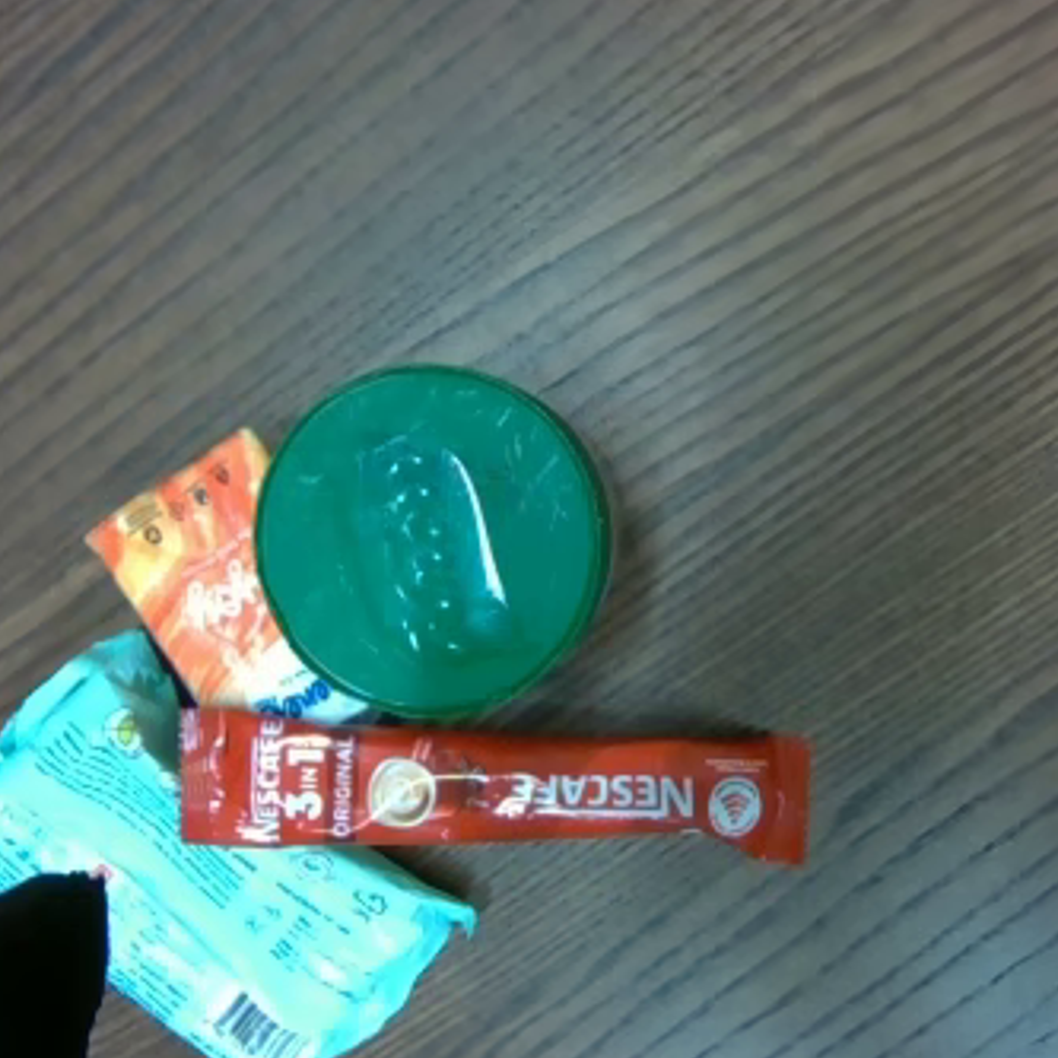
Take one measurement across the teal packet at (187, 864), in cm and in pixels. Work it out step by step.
Real size ~ 12.3 cm
Endpoints: (11, 718), (380, 1025)
Size in the image = sqrt((380 - 11)**2 + (1025 - 718)**2) = 480 px
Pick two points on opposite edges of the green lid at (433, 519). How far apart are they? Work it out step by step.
Real size ~ 6.7 cm
Endpoints: (433, 366), (433, 716)
Size in the image = 716 - 366 = 350 px
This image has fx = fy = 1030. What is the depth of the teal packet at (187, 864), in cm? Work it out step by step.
Distance = focal length * real size / size in the image = 1030 * 12.3 / 480 = 26.4 cm
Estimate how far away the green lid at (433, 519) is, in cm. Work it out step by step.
Distance = focal length * real size / size in the image = 1030 * 6.7 / 350 = 19.7 cm
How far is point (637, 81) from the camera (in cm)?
26.6
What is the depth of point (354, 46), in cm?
26.9
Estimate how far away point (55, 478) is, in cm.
28.0
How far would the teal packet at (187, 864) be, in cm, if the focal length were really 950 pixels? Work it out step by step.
Distance = focal length * real size / size in the image = 950 * 12.3 / 480 = 24.3 cm
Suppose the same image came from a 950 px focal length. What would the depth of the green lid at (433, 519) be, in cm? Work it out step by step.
Distance = focal length * real size / size in the image = 950 * 6.7 / 350 = 18.2 cm
